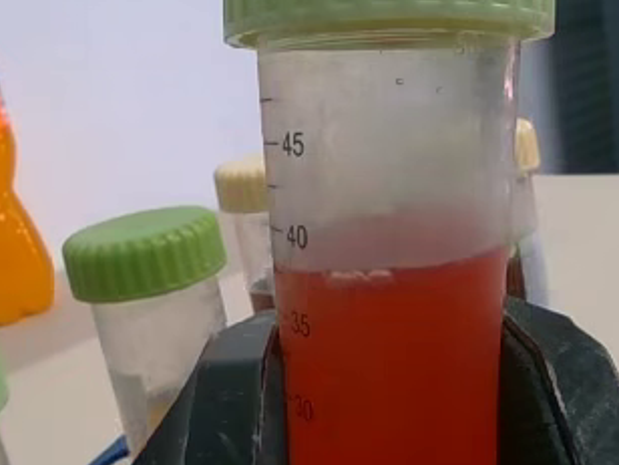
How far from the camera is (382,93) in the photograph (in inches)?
2.89

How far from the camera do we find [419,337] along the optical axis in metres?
0.08

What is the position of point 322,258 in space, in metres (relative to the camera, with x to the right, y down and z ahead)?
(0.001, 0.003, 0.077)

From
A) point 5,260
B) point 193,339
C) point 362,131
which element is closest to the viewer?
point 362,131

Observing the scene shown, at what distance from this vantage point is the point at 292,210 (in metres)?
0.08

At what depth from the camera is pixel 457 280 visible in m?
0.08

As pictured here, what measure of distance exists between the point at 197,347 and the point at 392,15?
0.12m

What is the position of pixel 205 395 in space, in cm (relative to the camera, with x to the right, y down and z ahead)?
(-1.0, 1.6, 7.7)

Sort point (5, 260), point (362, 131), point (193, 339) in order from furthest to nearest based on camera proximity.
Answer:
point (5, 260)
point (193, 339)
point (362, 131)

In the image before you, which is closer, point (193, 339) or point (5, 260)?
point (193, 339)

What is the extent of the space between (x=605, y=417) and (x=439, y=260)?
0.02 meters

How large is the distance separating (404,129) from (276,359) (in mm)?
29

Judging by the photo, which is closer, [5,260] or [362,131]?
[362,131]

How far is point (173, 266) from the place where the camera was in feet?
0.54

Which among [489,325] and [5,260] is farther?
[5,260]

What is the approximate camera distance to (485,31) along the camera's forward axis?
72mm

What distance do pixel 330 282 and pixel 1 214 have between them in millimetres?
517

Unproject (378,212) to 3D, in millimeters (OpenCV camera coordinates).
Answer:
(7, -2, 75)

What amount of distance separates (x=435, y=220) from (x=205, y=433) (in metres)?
0.03

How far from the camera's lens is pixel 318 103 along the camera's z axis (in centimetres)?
7.5

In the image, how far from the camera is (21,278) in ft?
1.82

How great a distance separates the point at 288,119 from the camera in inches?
3.05

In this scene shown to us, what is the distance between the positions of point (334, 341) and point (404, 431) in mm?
11
